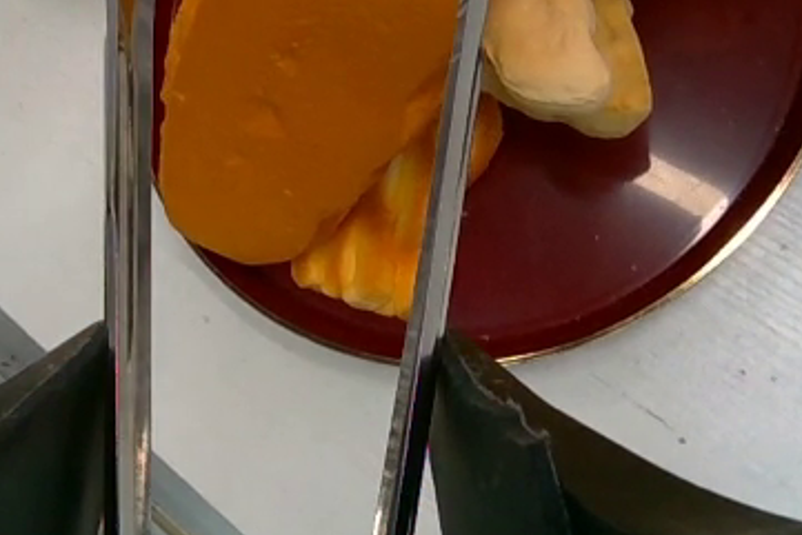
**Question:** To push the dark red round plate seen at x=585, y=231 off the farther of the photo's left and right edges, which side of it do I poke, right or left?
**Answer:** right

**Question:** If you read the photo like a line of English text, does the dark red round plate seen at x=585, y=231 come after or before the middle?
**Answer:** after

